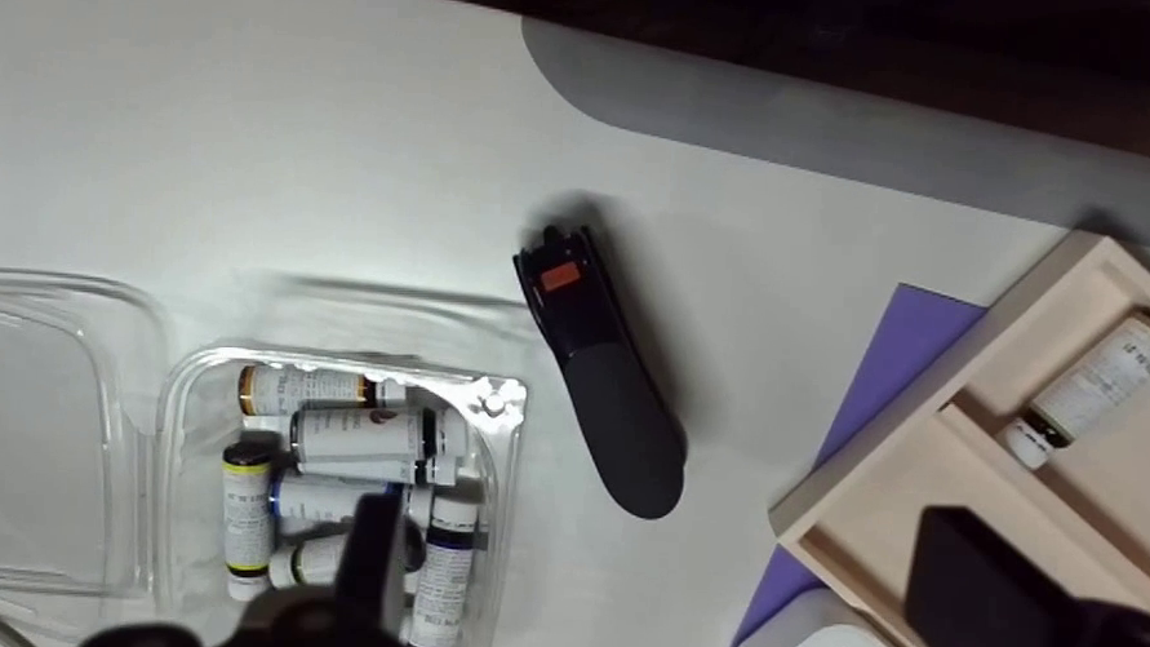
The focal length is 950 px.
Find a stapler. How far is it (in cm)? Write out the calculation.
Position in the image: (616, 389)
Edge pixels: (567, 388), (640, 356)
Apparent span = √((640 - 567)² + (388 - 356)²) = 80 px
True span ≈ 3.2 cm
Distance = focal length · true span / apparent span = 950 · 3.2 / 80 = 38.0 cm
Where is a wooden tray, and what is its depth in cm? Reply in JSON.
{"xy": [1021, 474], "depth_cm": 42.1}
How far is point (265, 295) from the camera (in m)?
0.44
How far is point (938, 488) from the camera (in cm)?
44.0
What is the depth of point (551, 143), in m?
0.41
